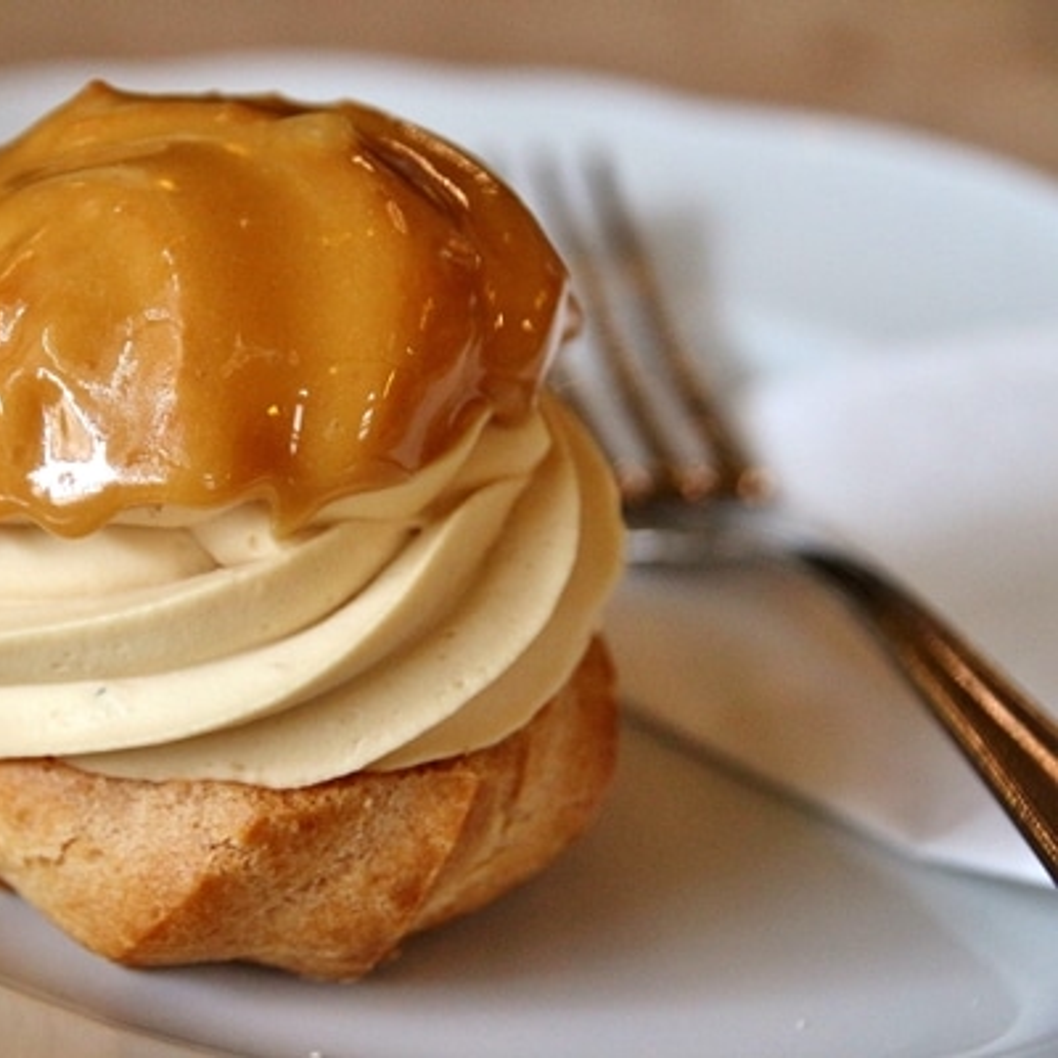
How far are the dessert on plate near (x=218, y=522) and the fork tines near (x=638, y=355) from each other (inches)? Leave out the unit. 4.8
Length of the straight line joining the caramel topping near (x=154, y=316) and the pale yellow cream swirl near (x=263, y=622) (inches)? Leave out the unit. 1.1
What's the depth to the pale yellow cream swirl (inches)? Leave out the unit. 9.2
Which object, the fork tines or the caramel topping, has more distance to the camera? fork tines
